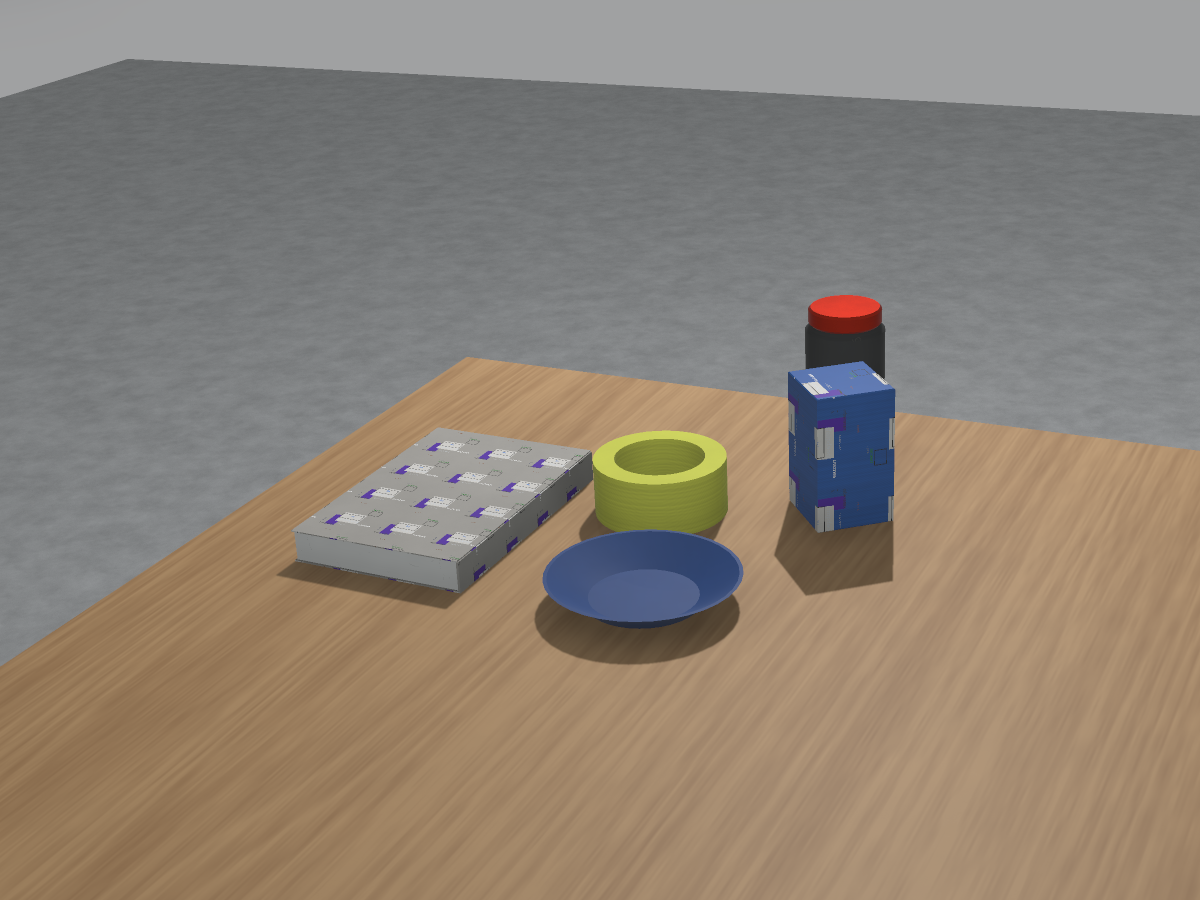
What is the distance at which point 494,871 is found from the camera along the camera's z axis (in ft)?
3.57

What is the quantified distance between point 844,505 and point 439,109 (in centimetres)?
503.4

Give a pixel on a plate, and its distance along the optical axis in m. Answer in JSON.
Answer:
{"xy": [643, 577], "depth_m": 1.418}

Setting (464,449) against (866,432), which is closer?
(866,432)

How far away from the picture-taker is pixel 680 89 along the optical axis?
21.003 feet

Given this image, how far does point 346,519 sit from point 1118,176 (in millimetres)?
4036

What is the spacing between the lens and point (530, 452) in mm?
1595

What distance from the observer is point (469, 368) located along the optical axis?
187.5 centimetres

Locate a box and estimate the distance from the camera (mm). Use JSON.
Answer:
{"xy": [841, 446], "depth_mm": 1458}

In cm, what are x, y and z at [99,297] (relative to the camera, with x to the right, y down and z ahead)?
(-124.2, -37.9, 454.2)

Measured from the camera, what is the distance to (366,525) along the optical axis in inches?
58.08

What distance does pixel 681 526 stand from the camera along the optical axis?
1488 millimetres

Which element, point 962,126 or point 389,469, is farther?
point 962,126

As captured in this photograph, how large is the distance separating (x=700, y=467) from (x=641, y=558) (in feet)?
0.34

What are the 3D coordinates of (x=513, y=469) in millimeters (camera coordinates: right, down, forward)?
(-74, 17, 1563)

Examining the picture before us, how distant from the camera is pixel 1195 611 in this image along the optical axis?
133.3cm

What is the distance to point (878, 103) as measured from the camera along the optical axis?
6.05 meters

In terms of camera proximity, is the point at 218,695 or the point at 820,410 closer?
the point at 218,695

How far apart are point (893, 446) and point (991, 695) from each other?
0.29 m
